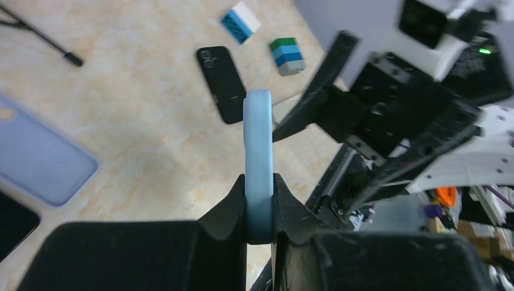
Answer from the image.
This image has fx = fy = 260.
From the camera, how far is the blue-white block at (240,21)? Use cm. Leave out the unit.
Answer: 53.2
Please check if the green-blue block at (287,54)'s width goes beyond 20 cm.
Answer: No
